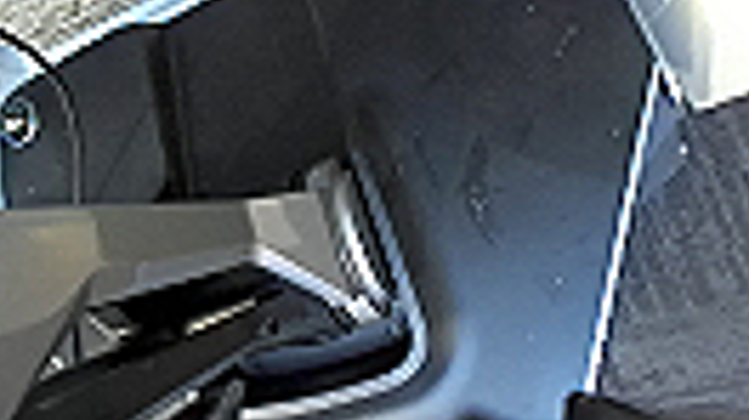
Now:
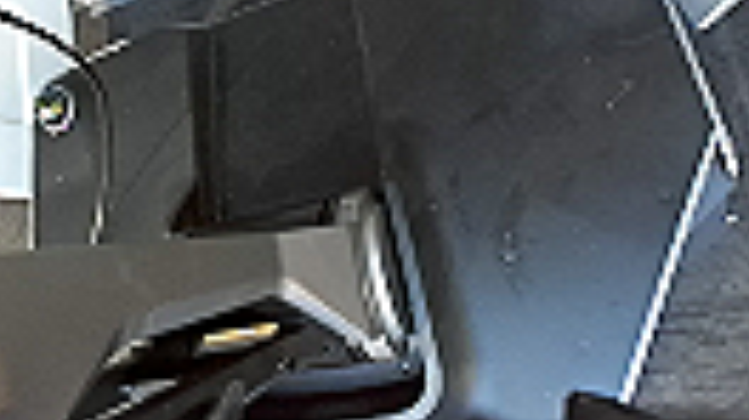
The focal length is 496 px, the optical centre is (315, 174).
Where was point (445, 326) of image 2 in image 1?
[423, 279]
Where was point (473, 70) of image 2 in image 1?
[425, 33]
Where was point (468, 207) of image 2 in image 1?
[433, 165]
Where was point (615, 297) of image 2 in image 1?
[581, 234]
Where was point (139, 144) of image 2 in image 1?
[106, 145]
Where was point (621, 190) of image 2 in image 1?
[576, 130]
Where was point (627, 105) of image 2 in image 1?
[573, 49]
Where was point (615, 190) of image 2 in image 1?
[571, 131]
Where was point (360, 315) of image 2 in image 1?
[337, 275]
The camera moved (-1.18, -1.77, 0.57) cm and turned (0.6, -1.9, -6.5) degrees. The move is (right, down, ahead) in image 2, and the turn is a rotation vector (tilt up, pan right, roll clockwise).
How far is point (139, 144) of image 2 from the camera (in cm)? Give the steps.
In image 1: (106, 145)
Lens distortion: small
Corrected for the turn = (106, 145) rotated by (-0.6, 1.9, 6.5) degrees = (129, 128)
Disparity in y = 128 - 144 = -16 px
Pixels from centre = 128 - 174 = -46 px
Depth = (focal length × move down - pixels from centre × move ahead) / disparity = (496 × (-1.77) - (-46) × 0.57) / (-16) = (-877.92 - (-26.22)) / (-16) = -851.7 / (-16) = 53.2 cm
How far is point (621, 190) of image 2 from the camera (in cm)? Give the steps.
In image 1: (576, 130)
Lens distortion: small
Corrected for the turn = (576, 130) rotated by (-0.6, 1.9, 6.5) degrees = (600, 166)
Disparity in y = 166 - 190 = -24 px
Pixels from centre = 166 - 174 = -8 px
Depth = (focal length × move down - pixels from centre × move ahead) / disparity = (496 × (-1.77) - (-8) × 0.57) / (-24) = (-877.92 - (-4.56)) / (-24) = -873.36 / (-24) = 36.4 cm
